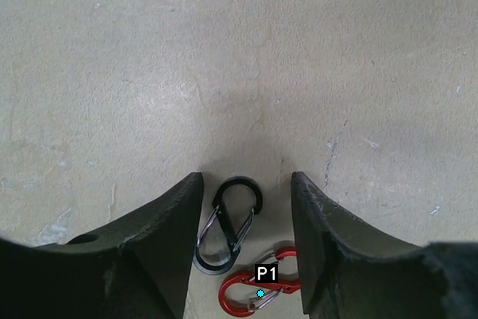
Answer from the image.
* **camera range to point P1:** 16 centimetres.
